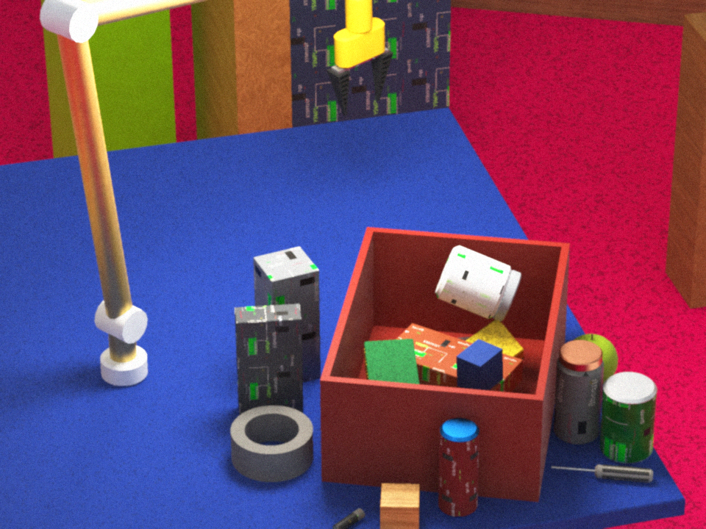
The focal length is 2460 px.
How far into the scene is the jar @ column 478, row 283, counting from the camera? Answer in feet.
11.5 ft
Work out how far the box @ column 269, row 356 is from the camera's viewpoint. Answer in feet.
11.3 ft
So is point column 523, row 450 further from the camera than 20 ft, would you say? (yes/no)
No
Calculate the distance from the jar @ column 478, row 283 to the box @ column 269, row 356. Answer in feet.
1.0 ft
